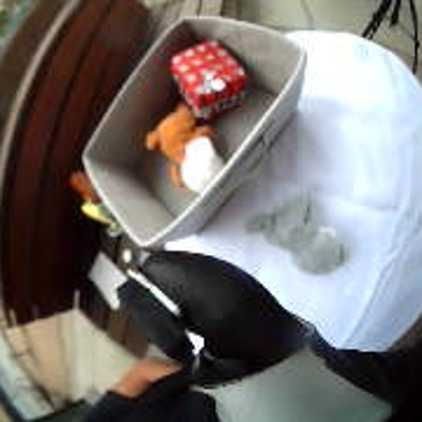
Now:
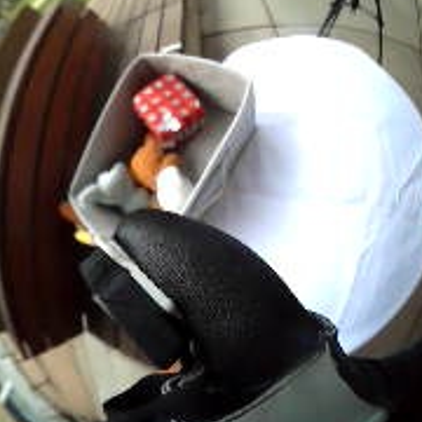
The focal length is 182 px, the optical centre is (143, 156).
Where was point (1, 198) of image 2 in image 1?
[12, 159]
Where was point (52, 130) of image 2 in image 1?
[75, 99]
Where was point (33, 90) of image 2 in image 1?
[62, 56]
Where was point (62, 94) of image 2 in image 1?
[90, 65]
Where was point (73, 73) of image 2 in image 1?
[104, 46]
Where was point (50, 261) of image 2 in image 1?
[52, 231]
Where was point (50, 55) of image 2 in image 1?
[83, 24]
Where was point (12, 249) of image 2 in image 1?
[16, 213]
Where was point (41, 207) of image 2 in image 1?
[51, 174]
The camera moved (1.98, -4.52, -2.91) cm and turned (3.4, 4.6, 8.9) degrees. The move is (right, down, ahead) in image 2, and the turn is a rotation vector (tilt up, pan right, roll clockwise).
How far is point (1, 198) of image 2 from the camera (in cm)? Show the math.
Match in image 1: (12, 159)
Lens distortion: too large to triangulate
Depth by eye ≈ 72.0 cm
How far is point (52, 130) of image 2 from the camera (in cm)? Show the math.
Match in image 1: (75, 99)
Lens distortion: too large to triangulate
Depth by eye ≈ 92.2 cm
